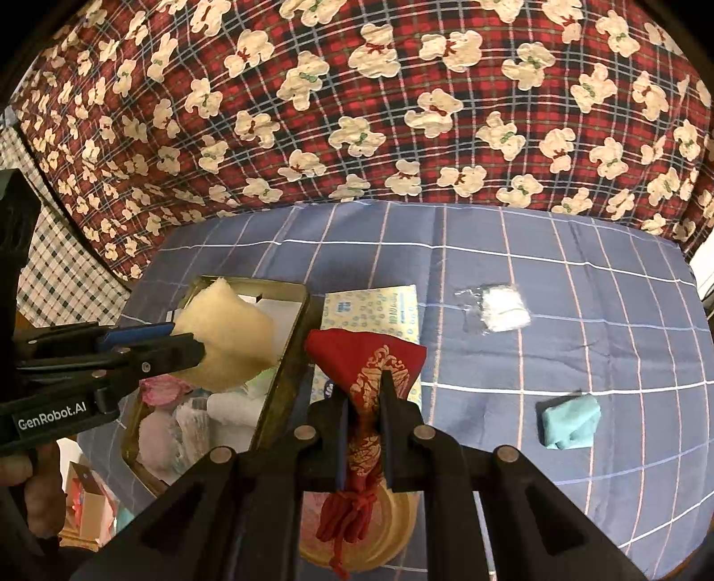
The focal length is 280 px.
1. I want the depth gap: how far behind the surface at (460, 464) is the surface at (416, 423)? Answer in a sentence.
The depth gap between the surface at (460, 464) and the farther surface at (416, 423) is 24 mm.
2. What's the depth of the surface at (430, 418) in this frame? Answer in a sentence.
The range from the camera to the surface at (430, 418) is 236 mm.
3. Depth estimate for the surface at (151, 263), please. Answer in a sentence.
The distance from the camera to the surface at (151, 263) comes out to 504 mm.
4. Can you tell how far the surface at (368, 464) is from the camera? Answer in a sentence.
The distance between the lens and the surface at (368, 464) is 105 mm.
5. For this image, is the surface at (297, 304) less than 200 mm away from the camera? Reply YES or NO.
NO
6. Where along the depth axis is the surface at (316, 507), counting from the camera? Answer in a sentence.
Measured from the camera, the surface at (316, 507) is 165 mm away.
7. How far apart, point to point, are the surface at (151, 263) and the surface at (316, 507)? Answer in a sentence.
The distance from the surface at (151, 263) to the surface at (316, 507) is 625 mm.
